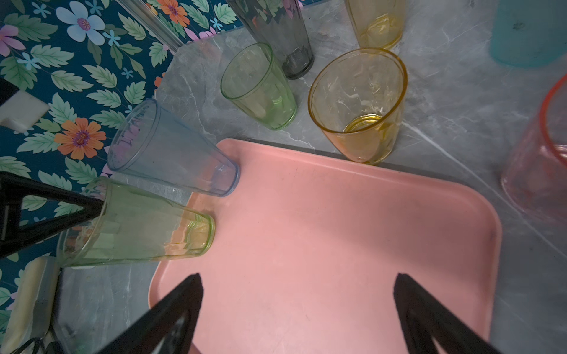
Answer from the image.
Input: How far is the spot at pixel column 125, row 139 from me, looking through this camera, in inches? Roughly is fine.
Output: 9
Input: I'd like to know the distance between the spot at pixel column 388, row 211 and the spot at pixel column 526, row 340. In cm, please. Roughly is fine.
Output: 12
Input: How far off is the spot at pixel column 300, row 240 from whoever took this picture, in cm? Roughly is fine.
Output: 24
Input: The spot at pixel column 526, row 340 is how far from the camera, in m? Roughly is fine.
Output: 0.14
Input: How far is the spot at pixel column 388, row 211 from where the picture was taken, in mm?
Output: 206
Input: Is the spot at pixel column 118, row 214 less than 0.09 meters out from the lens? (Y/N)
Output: N
